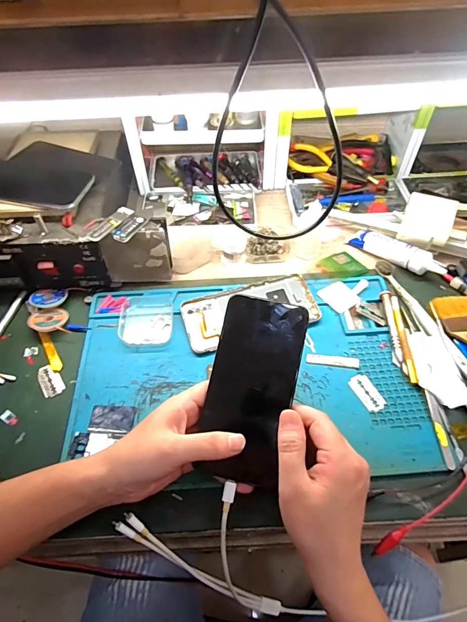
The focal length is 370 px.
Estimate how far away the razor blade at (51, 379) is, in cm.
42.2
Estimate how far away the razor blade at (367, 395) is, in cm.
39.9
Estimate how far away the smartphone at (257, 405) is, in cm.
33.4
